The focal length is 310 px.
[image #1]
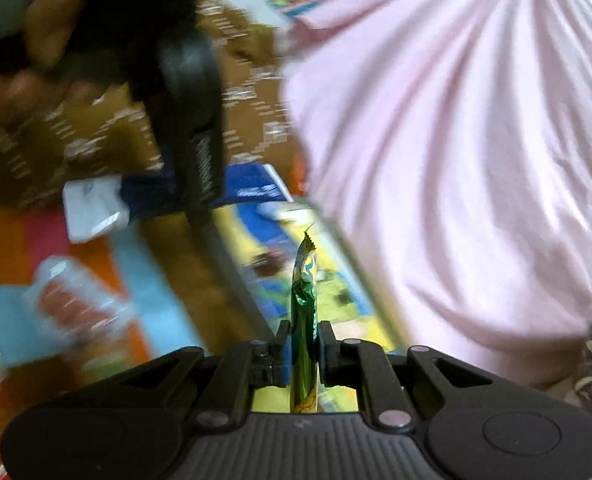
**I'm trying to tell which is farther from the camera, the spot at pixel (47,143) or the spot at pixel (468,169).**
spot at pixel (468,169)

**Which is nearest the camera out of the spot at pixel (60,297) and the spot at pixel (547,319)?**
spot at pixel (60,297)

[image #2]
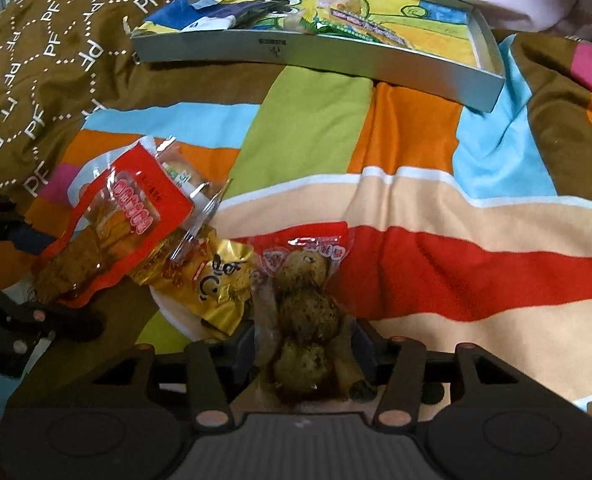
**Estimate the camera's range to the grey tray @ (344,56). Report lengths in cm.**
20.6

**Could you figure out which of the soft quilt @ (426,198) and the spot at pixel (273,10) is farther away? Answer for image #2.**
spot at pixel (273,10)

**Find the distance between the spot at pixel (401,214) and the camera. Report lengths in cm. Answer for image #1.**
46.3

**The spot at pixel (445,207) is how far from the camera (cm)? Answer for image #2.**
16.5

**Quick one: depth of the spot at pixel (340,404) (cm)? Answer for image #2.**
12.6

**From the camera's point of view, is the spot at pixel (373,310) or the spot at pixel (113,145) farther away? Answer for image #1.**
spot at pixel (373,310)

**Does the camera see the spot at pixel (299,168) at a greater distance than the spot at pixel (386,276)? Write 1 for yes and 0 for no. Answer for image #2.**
1

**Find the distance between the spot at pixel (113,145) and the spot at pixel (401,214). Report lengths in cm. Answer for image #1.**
40.2

